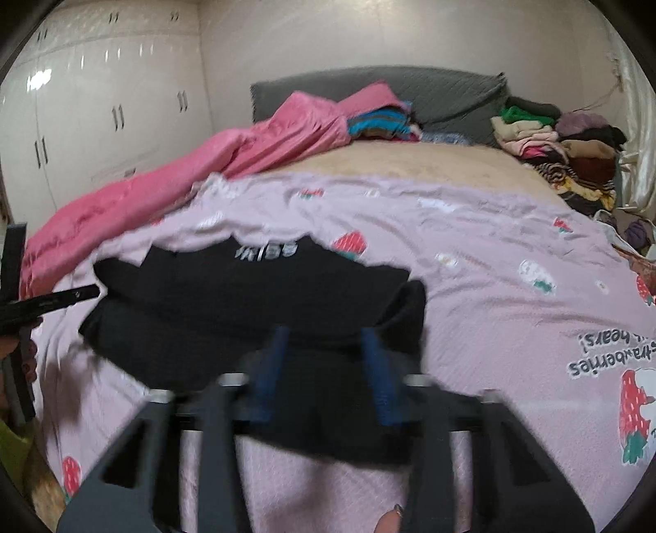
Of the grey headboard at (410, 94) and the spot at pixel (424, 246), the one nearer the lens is the spot at pixel (424, 246).
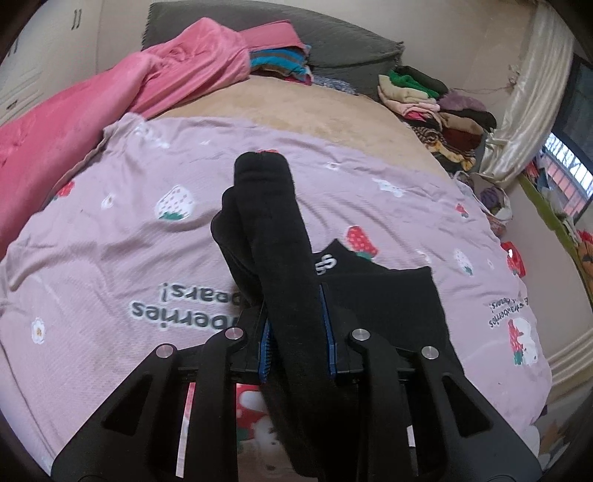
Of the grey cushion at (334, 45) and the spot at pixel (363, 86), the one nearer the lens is the grey cushion at (334, 45).
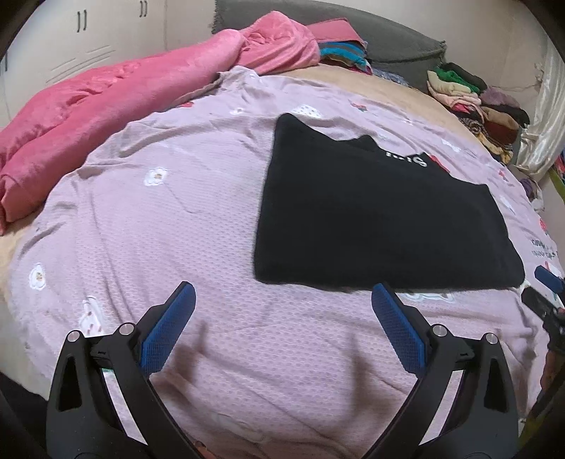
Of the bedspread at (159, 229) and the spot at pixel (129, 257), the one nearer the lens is the spot at pixel (129, 257).
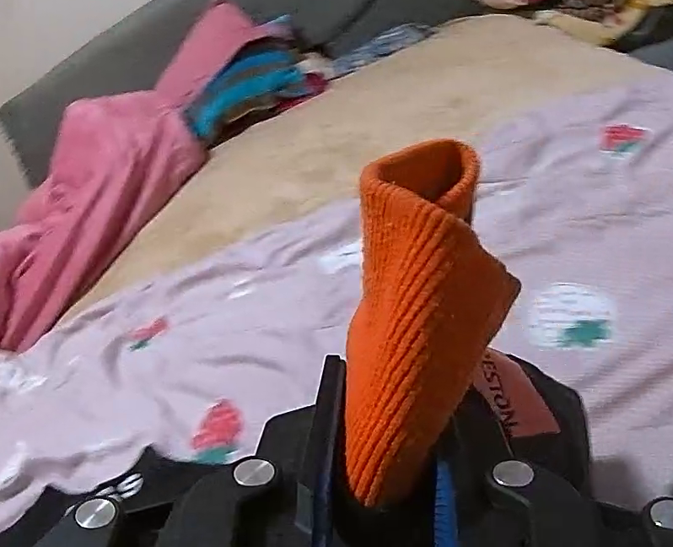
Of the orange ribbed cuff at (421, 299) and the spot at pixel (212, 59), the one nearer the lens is the orange ribbed cuff at (421, 299).
